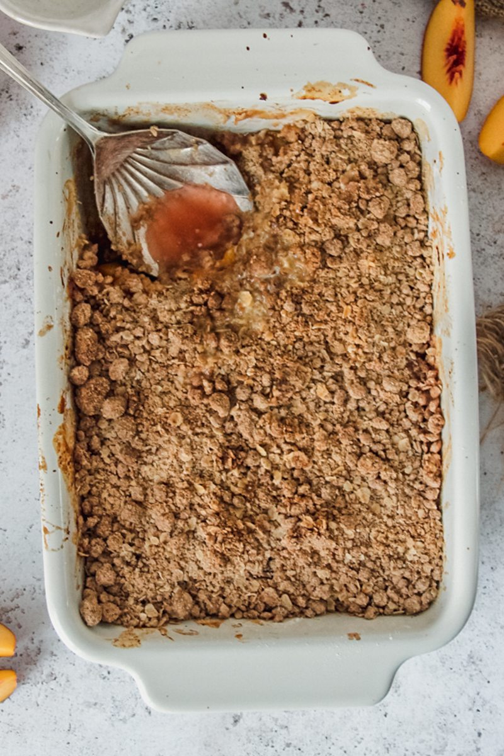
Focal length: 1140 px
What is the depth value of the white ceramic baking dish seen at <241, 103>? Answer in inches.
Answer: 22.7in
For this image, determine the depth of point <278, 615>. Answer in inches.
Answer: 23.0in
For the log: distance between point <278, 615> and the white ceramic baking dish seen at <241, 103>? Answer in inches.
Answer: 10.3in
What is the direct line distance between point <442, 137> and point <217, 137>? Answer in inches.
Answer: 4.6in
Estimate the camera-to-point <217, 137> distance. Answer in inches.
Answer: 23.6in
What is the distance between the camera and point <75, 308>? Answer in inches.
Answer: 22.9in
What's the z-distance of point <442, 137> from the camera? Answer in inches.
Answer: 22.6in
